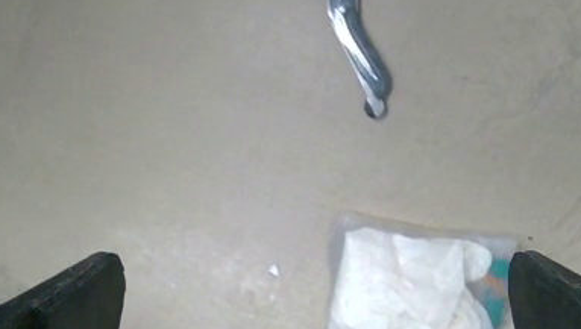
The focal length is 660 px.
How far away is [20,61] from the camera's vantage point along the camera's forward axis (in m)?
0.40

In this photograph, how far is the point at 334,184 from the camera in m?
0.34

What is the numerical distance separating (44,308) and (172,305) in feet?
0.89

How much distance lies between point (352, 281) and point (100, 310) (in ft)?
0.67

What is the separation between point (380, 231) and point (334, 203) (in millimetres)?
29

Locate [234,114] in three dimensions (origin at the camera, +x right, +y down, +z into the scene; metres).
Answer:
(-0.030, -0.027, 0.358)

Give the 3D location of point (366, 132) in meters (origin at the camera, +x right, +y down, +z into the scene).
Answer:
(0.039, -0.016, 0.335)

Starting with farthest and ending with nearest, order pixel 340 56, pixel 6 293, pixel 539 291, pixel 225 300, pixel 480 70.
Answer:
pixel 6 293
pixel 225 300
pixel 340 56
pixel 480 70
pixel 539 291

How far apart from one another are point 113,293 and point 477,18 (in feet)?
0.78

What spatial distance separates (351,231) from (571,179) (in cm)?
10.8

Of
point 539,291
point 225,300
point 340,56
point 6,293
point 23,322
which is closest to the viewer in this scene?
point 23,322

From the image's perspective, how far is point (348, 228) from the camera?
337mm

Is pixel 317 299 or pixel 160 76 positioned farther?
pixel 160 76

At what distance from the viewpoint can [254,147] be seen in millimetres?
355

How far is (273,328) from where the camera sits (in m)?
0.35

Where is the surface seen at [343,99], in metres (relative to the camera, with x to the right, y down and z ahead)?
(0.028, -0.033, 0.339)

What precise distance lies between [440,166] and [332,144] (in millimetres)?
56

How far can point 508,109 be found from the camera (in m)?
0.31

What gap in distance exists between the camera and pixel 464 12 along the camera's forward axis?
1.047 feet

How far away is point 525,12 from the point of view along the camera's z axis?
12.21 inches

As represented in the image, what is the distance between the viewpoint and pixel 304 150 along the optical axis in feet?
1.14

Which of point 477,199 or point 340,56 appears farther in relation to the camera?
point 340,56

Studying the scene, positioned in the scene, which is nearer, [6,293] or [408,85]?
[408,85]
